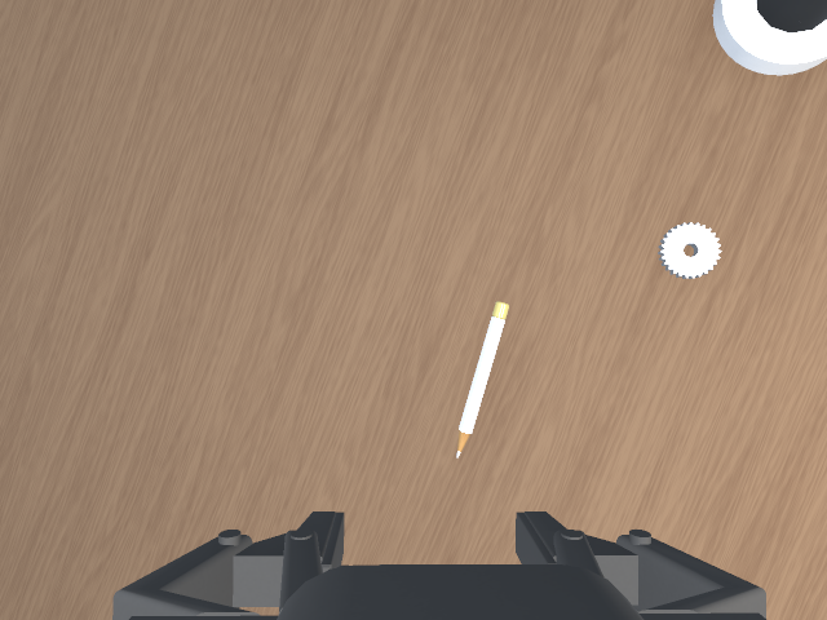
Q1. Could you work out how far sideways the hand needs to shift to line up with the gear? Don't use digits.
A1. right: twenty centimetres

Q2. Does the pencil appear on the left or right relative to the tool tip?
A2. right

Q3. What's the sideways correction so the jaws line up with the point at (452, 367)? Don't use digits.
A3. right: four centimetres

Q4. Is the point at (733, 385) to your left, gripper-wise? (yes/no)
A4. no

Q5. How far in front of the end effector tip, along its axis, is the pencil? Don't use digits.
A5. twenty-six centimetres

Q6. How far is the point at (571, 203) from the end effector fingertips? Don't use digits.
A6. thirty-two centimetres

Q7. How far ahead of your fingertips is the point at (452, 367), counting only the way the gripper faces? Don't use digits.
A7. twenty-eight centimetres

